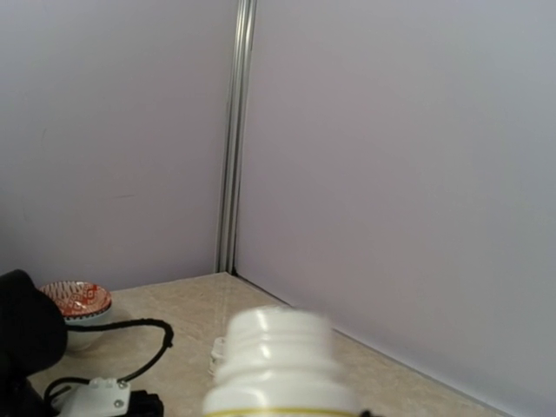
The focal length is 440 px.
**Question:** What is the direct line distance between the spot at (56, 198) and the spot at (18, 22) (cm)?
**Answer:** Around 31.9 cm.

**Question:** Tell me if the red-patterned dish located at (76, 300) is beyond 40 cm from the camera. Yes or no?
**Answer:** Yes

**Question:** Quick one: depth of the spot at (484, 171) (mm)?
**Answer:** Around 585 mm.

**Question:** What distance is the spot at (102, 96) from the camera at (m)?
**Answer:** 0.784 m, roughly.

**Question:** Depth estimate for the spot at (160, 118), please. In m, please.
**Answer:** Somewhere near 0.875 m.

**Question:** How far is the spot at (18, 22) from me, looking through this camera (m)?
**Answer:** Its depth is about 0.652 m.

